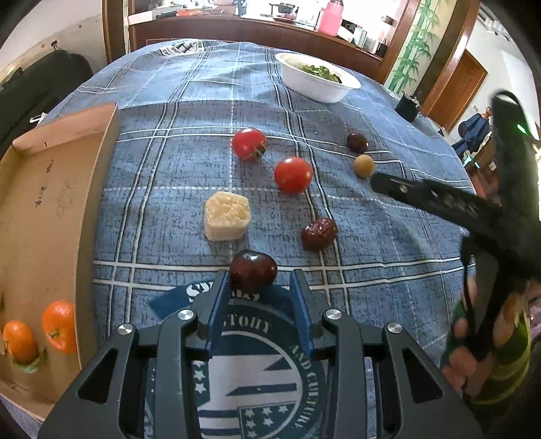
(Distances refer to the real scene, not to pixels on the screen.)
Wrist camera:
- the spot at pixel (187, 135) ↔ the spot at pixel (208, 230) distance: 0.123 meters
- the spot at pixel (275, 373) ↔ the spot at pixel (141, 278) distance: 0.109 meters
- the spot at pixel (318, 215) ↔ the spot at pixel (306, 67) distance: 0.306 meters
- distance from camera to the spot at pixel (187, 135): 0.199 meters
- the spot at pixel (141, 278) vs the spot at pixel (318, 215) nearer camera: the spot at pixel (141, 278)
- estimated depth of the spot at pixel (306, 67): 0.299 meters
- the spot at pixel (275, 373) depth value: 0.107 meters
